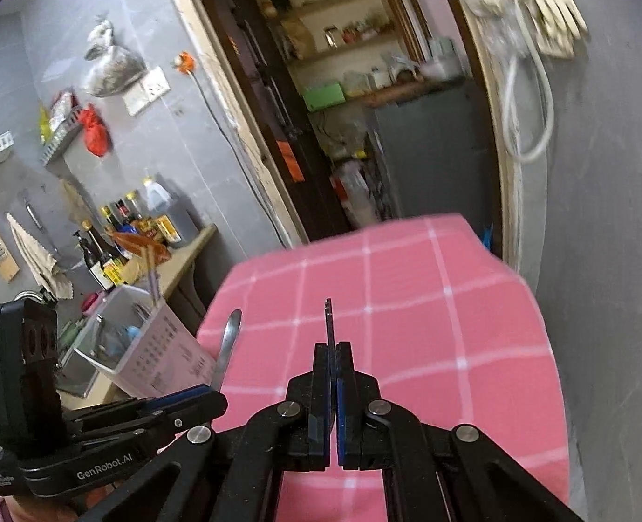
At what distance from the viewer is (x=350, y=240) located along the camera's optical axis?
0.466 m

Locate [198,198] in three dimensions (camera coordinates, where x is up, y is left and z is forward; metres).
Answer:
(0.201, 0.385, 0.837)

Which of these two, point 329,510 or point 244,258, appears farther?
point 244,258

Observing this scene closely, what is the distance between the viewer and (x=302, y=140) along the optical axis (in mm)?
1482

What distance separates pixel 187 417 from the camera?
139mm

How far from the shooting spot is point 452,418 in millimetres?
195

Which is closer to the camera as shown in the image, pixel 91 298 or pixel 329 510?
pixel 329 510

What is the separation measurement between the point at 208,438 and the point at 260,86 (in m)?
1.619

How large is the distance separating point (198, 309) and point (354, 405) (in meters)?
0.984

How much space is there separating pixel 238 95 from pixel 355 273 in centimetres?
61.4

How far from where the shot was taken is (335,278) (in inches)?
16.21

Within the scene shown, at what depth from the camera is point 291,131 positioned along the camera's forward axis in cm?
143.3

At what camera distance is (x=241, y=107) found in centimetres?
68.7

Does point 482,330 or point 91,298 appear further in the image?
point 91,298

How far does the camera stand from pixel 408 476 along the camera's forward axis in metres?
0.048

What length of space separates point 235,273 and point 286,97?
122.3 cm

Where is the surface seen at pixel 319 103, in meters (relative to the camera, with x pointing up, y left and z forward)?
(1.010, 0.011, 1.643)

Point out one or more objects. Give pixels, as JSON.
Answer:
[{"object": "doorway", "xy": [371, 118]}]
